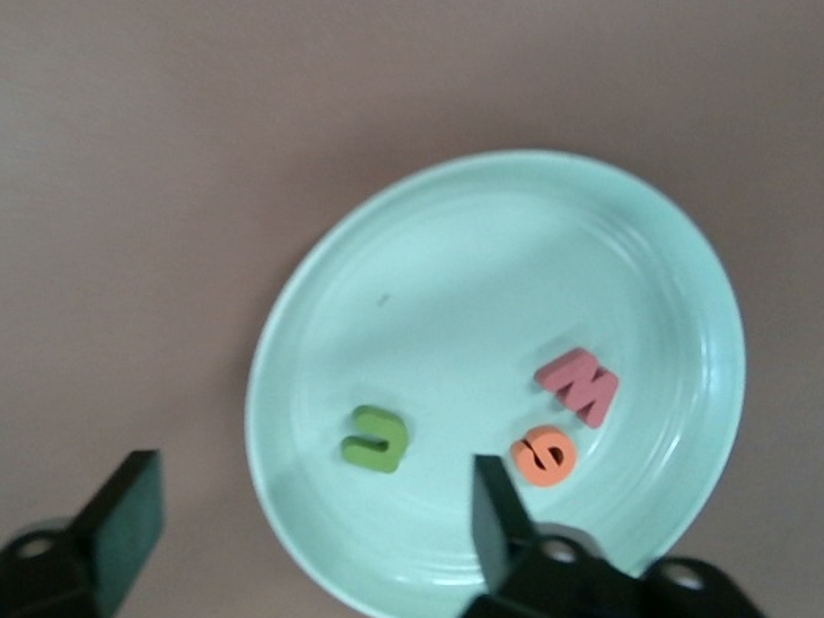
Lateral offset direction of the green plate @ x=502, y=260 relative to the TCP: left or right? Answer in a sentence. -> In the photo, the green plate is found to the right of the gripper.
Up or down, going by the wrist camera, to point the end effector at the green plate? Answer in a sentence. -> Aiming the end effector at the green plate requires, in the camera image, a move up.
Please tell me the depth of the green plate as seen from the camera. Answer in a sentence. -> The range from the camera to the green plate is 240 millimetres.
